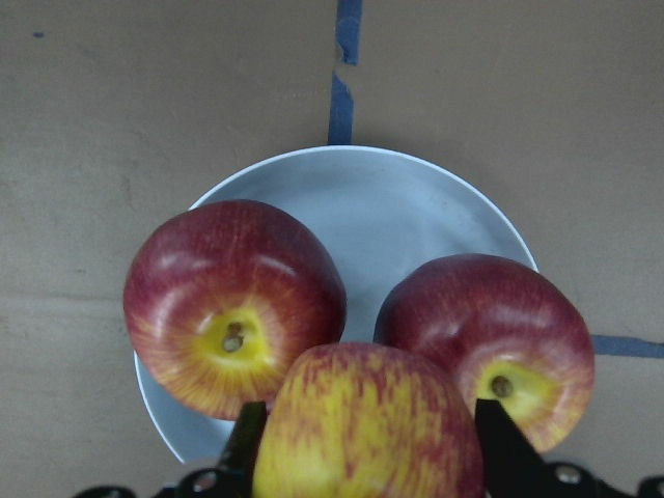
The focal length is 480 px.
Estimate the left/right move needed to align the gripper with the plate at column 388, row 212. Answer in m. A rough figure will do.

0.01 metres to the right

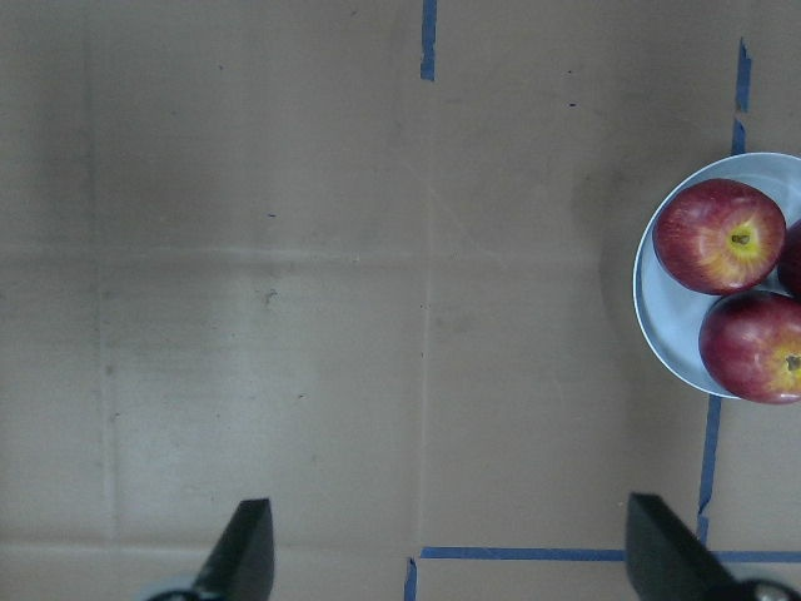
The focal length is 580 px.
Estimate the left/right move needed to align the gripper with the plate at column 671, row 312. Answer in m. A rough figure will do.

0.19 metres to the right

